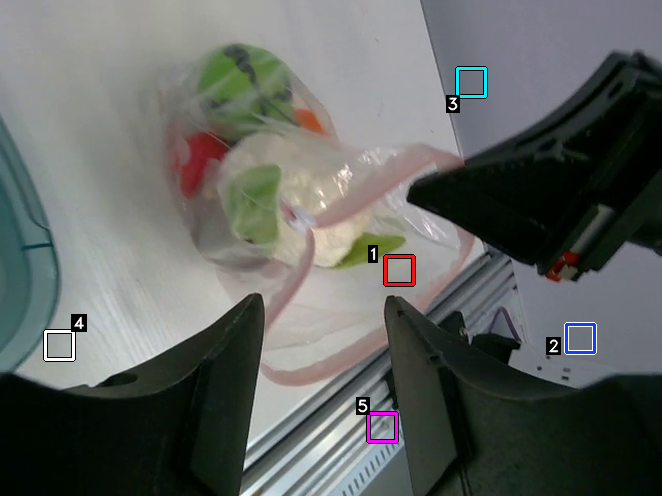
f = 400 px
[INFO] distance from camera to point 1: 60.4 centimeters
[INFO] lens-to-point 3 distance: 73.3 centimeters
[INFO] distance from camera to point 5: 57.0 centimeters
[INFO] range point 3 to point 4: 73.8 centimeters
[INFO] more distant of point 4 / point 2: point 2
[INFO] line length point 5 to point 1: 22.7 centimeters
